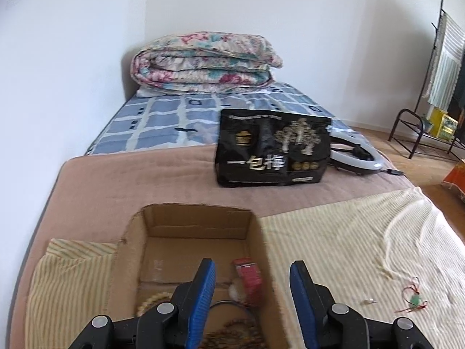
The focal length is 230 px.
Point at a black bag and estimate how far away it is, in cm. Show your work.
Location: (263, 147)
Edges: (272, 185), (273, 110)
Apparent size = sqrt((273 - 272)^2 + (185 - 110)^2) = 75 px
Real size: about 14.8 cm
Distance = focal length * real size / apparent size = 230 * 14.8 / 75 = 45.4 cm
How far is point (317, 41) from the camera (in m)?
1.287
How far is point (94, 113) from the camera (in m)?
0.569
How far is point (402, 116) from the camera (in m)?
1.702
